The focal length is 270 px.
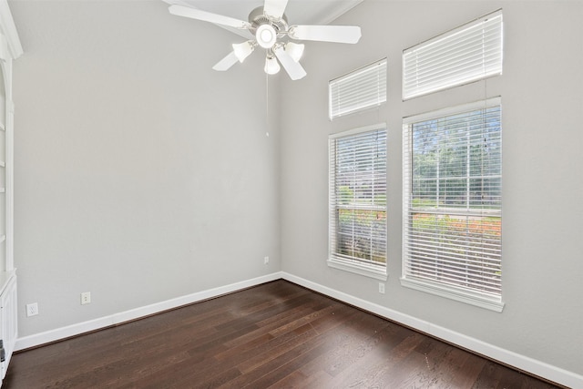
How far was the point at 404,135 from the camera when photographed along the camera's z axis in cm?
281

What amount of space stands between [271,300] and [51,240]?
237cm

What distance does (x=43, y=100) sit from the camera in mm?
2477

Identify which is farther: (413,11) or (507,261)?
(413,11)

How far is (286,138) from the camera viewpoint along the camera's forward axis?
4.19 metres

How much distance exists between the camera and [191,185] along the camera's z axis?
11.1 ft

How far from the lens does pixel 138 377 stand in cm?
206

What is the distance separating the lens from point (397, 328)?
275 centimetres

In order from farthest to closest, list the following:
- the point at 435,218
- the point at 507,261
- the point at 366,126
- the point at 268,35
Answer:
the point at 366,126
the point at 435,218
the point at 507,261
the point at 268,35

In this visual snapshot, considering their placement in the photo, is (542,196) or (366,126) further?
(366,126)

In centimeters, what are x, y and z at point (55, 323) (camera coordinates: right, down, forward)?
(-220, 120, 255)

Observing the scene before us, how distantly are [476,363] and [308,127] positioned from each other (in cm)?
308

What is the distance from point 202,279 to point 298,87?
2953 mm

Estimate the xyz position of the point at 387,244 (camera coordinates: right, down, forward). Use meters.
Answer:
(1.04, 0.54, 2.97)

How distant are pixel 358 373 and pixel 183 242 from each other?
2.34m

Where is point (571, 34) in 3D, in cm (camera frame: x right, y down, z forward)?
(193, -110, 189)

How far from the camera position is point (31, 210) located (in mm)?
2436

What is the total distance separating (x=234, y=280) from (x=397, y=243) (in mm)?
2231

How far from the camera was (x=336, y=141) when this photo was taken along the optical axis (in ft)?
11.6

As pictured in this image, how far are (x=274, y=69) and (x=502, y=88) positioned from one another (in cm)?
183

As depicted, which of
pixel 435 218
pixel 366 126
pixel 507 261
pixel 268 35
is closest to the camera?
pixel 268 35

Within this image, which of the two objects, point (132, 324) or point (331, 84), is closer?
point (132, 324)

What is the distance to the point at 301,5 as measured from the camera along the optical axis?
325cm
